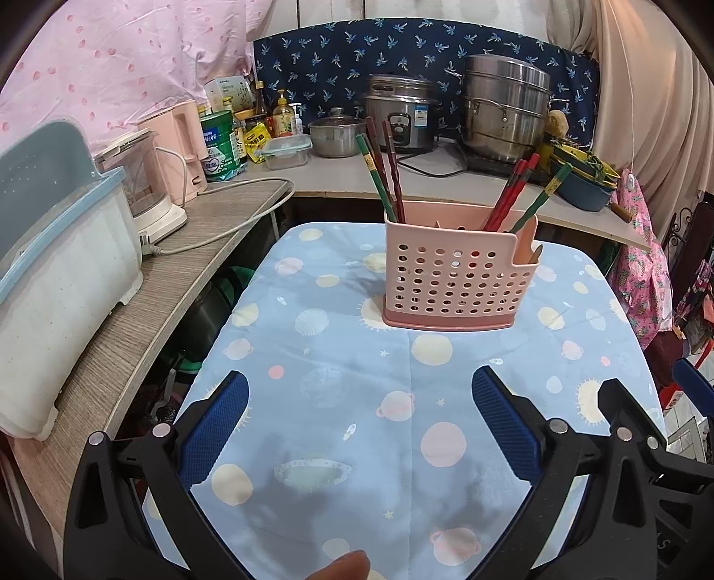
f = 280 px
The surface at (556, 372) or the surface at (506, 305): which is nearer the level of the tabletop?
The surface at (556, 372).
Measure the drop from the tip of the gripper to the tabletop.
164 mm.
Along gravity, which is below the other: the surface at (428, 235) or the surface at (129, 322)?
The surface at (129, 322).
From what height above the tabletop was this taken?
279 mm.
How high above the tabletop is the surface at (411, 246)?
121 mm.
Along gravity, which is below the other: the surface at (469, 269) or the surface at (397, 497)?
The surface at (397, 497).
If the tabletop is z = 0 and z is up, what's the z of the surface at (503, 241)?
138 mm.
